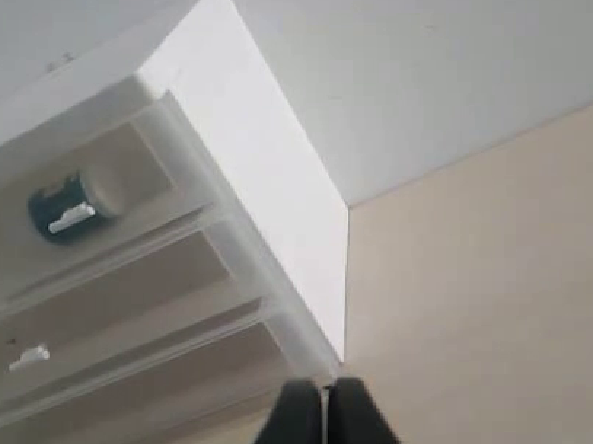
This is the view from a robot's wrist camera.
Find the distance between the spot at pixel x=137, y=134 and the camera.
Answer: I'd estimate 0.409 m.
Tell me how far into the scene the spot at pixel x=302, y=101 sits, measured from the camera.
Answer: Somewhere near 0.631 m.
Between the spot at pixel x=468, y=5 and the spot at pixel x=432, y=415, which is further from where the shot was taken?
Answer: the spot at pixel x=468, y=5
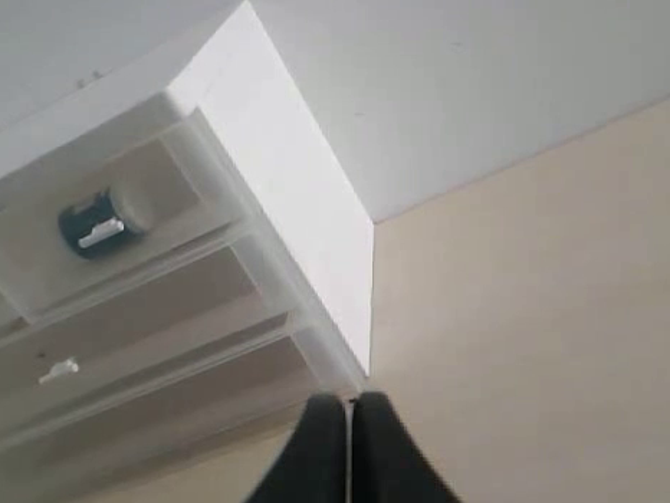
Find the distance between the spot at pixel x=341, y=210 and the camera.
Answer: I'd estimate 0.600 m.
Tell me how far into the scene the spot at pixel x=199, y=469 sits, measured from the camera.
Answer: Somewhere near 0.510 m.
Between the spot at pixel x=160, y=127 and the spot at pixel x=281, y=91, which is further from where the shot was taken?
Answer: the spot at pixel x=281, y=91
